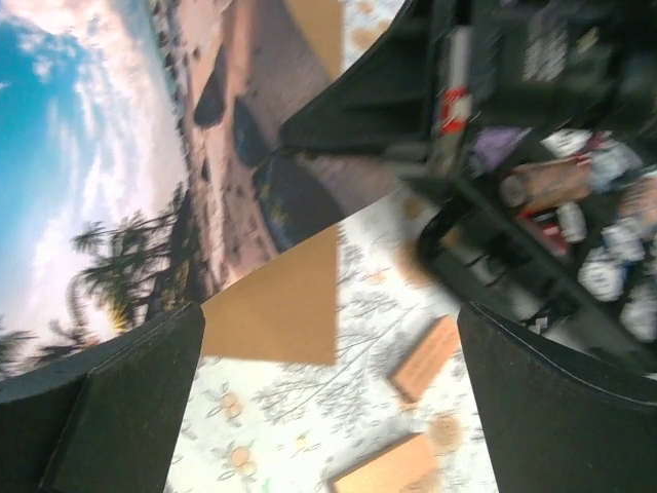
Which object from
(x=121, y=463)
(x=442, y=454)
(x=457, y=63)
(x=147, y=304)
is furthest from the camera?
(x=442, y=454)

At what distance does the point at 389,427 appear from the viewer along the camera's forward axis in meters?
0.328

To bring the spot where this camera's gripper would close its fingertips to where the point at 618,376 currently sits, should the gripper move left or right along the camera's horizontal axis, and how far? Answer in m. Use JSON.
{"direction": "right", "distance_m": 0.052}

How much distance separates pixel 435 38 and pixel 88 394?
196 mm

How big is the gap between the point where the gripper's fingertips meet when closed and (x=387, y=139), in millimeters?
94

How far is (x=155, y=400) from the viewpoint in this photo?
0.359ft

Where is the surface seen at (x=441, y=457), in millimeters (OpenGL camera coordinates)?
(87, -161, -331)

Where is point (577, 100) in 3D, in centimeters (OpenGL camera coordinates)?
(11.2, 6.6, -19.5)

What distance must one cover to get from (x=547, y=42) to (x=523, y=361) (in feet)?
0.518

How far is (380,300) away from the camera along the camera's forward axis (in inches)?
14.51

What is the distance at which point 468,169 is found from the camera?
388mm

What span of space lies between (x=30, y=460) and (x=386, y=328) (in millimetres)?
310

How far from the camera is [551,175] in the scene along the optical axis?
1.200 ft

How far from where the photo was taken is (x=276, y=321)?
332 mm

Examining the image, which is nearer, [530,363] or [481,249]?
[530,363]

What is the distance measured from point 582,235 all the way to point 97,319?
16.08 inches

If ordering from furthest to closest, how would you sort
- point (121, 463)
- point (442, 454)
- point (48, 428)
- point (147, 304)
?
point (442, 454), point (147, 304), point (121, 463), point (48, 428)

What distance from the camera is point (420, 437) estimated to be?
12.47 inches

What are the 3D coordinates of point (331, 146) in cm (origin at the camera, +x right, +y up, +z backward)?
(0.1, 5.0, -22.1)

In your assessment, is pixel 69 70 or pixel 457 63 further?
pixel 69 70

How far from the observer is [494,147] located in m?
0.395

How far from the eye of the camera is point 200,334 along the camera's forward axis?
0.486 ft

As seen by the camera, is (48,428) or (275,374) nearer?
(48,428)

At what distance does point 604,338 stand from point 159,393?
38.8 centimetres

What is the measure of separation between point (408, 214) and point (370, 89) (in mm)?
206

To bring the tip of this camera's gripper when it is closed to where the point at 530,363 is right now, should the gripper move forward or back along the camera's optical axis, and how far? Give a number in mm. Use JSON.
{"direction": "back", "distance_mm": 55}

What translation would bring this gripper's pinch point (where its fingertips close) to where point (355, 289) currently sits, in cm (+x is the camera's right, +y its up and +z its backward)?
(2.1, -1.5, -21.7)
